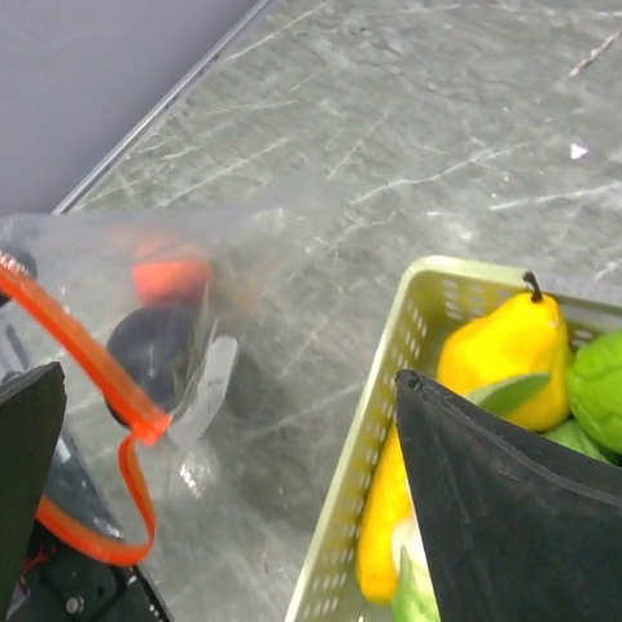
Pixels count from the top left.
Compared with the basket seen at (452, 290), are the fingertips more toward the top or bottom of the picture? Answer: Bottom
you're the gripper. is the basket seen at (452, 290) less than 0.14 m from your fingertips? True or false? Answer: False
